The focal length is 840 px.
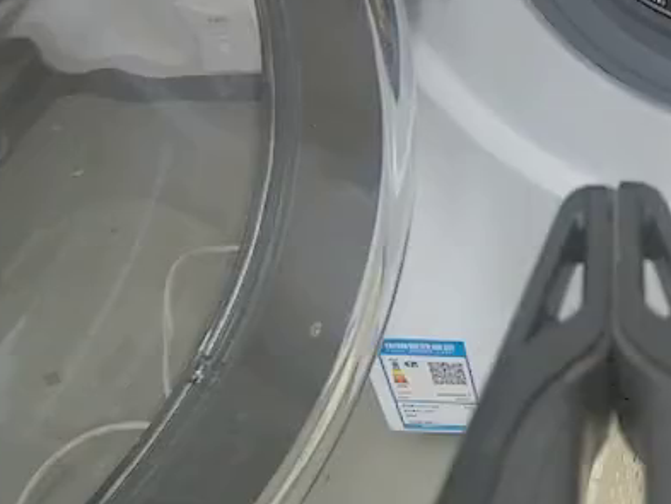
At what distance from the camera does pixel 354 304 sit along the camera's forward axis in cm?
30.2

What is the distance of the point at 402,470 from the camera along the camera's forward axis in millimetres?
720

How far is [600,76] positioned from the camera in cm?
45.0

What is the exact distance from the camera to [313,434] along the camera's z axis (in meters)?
0.30

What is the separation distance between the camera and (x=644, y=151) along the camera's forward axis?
1.540 feet

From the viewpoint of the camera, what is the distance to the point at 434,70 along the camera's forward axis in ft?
1.56

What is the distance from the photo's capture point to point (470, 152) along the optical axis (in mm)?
492

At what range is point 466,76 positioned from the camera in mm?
479

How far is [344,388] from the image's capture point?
298 millimetres
